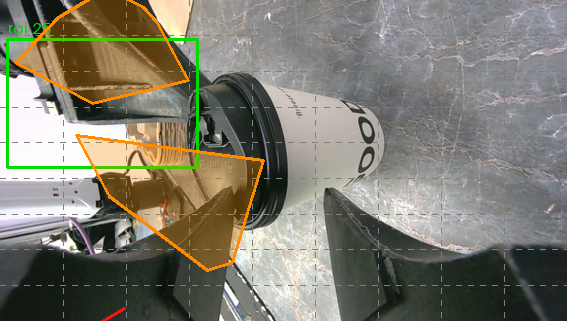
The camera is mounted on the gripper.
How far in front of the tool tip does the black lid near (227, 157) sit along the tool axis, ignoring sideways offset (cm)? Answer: 0.9 cm
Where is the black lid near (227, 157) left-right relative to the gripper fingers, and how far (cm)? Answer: 2.5 cm left
